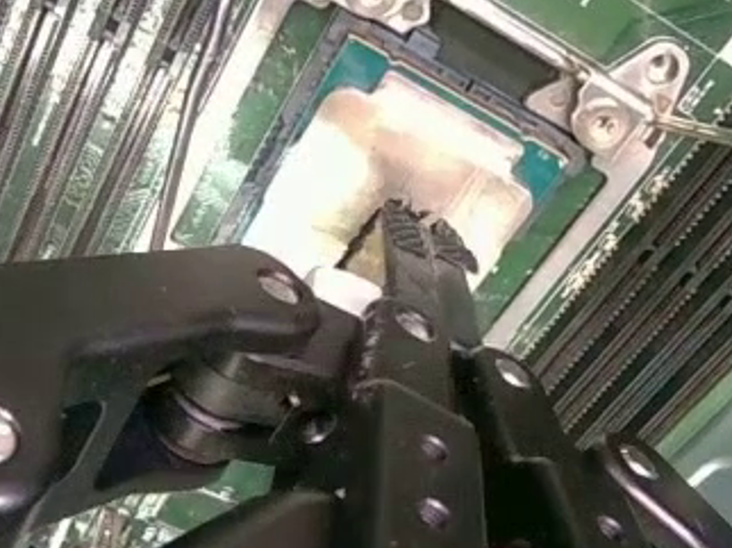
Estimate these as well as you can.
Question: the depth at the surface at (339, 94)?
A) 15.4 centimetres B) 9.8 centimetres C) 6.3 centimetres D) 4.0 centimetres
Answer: A

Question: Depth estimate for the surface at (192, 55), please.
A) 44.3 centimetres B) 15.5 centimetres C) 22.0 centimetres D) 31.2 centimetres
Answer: B

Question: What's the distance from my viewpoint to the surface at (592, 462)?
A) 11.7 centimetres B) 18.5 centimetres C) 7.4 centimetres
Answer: A

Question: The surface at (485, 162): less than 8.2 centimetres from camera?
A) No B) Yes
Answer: A

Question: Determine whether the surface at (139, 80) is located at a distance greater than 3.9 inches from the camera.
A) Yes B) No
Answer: A

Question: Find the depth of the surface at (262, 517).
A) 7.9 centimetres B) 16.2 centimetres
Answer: A

